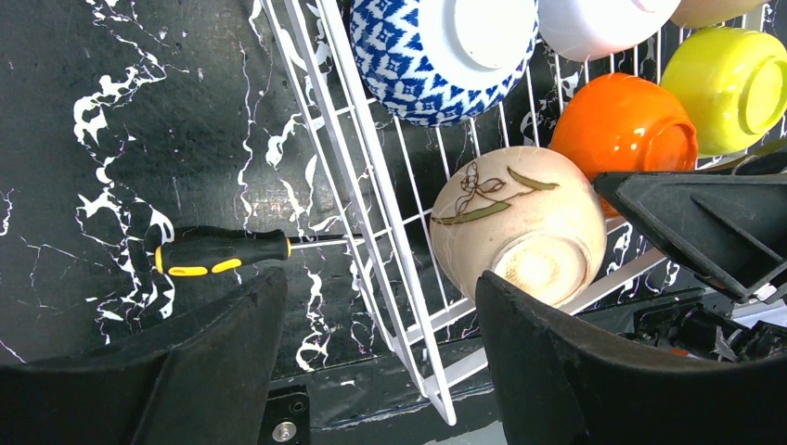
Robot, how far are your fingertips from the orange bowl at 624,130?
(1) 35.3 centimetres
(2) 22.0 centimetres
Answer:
2
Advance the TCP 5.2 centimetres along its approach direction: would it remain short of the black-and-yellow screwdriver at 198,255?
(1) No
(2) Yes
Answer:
2
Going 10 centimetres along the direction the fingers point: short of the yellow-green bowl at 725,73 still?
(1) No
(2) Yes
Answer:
2
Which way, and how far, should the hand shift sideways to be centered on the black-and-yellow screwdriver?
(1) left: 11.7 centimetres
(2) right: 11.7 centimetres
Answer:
1
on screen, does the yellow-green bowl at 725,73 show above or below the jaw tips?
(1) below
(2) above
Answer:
2
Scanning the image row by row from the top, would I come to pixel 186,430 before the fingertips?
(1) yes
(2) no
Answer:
2
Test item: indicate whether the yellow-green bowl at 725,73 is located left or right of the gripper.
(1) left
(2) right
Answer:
2
